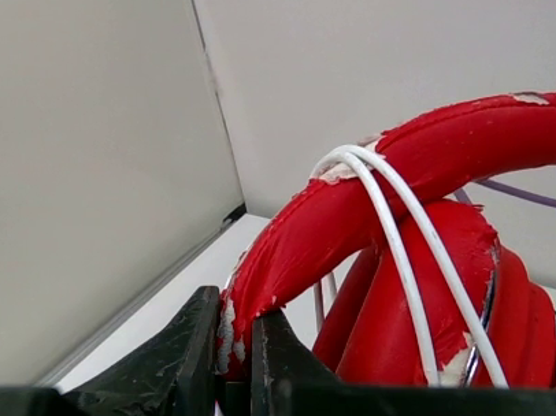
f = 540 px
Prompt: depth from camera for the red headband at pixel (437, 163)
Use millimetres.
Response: 137 millimetres

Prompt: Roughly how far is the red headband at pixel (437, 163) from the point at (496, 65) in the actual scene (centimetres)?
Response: 65.5 centimetres

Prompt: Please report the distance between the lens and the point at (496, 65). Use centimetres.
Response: 72.0 centimetres

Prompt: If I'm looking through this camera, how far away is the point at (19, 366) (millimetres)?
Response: 806 millimetres

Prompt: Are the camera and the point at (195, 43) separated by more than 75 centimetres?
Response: Yep

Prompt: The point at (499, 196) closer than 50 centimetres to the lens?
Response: Nope

